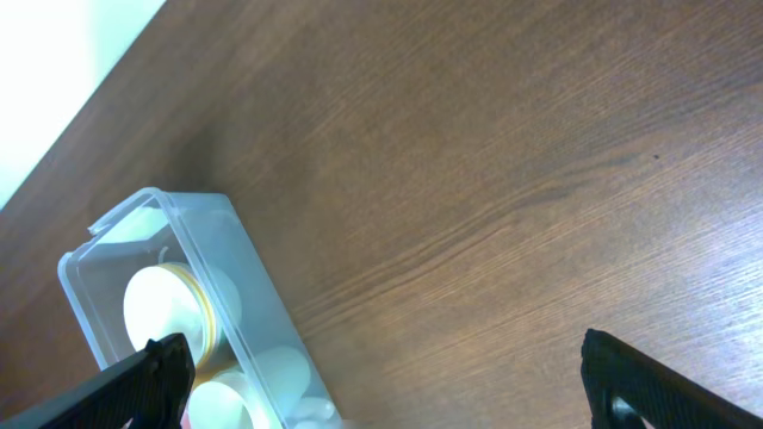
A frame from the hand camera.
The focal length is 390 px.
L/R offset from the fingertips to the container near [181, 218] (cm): 18.5 left
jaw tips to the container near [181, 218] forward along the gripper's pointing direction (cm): 25.2
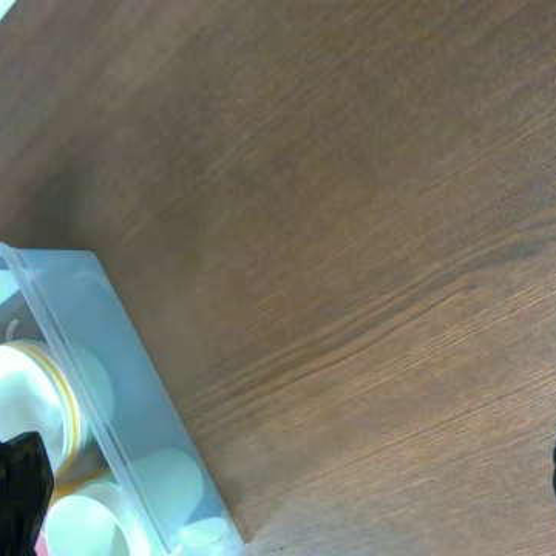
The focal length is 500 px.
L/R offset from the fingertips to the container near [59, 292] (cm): 17.7 left
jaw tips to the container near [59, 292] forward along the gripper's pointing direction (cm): 26.6
